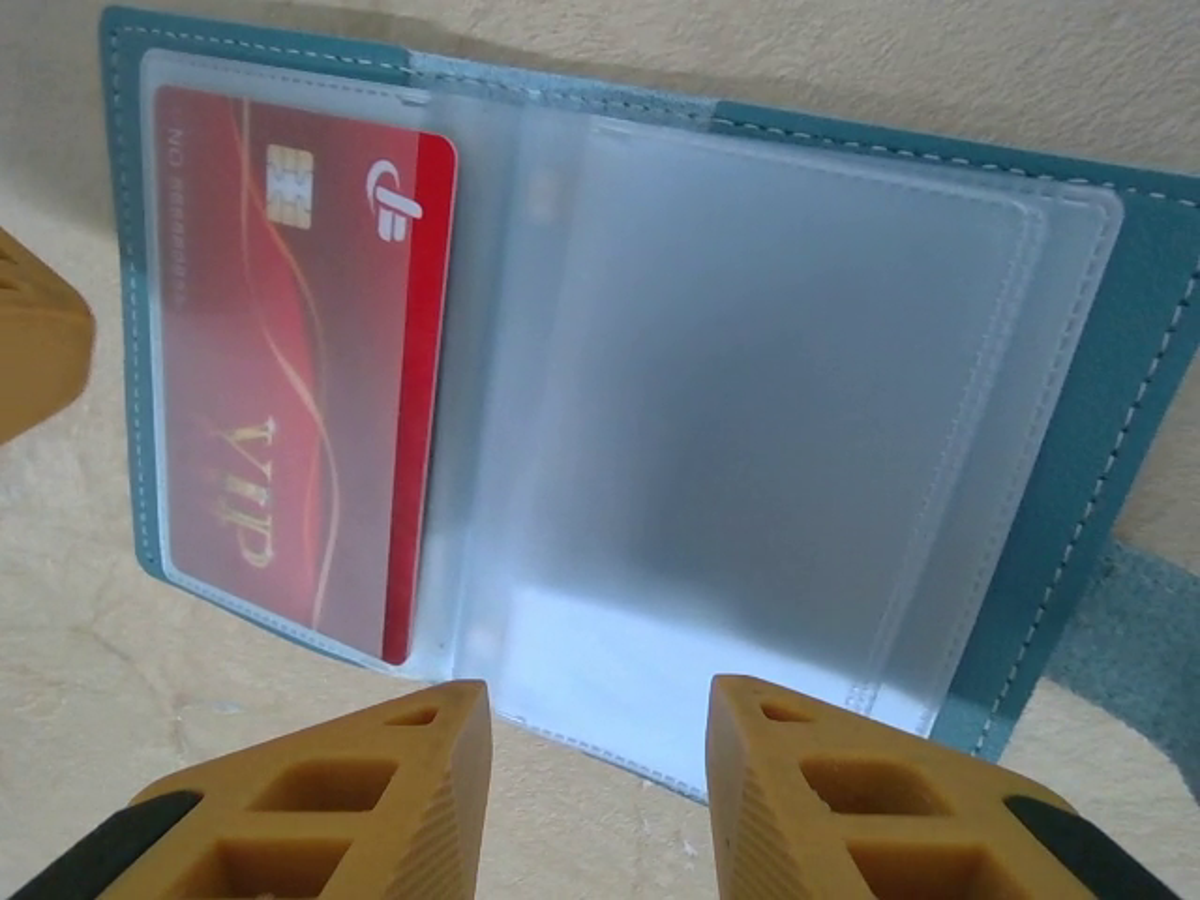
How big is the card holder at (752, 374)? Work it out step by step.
Real size ≈ 14.8 cm
Edges: (129, 329), (1017, 514)
Apparent size = √((1017 − 129)² + (514 − 329)²) = 907 px
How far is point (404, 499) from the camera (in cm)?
11.7
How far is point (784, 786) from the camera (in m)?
0.07
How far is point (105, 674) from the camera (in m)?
0.17
